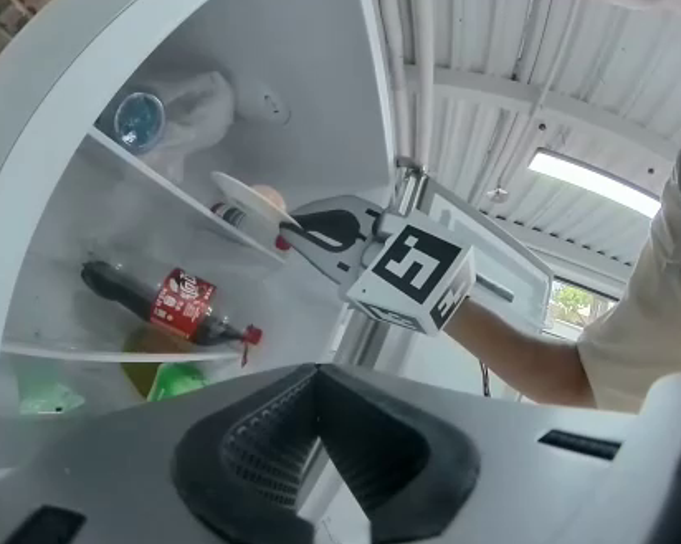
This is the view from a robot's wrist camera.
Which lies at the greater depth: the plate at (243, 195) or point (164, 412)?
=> The plate at (243, 195).
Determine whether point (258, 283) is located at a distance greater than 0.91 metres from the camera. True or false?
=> False.
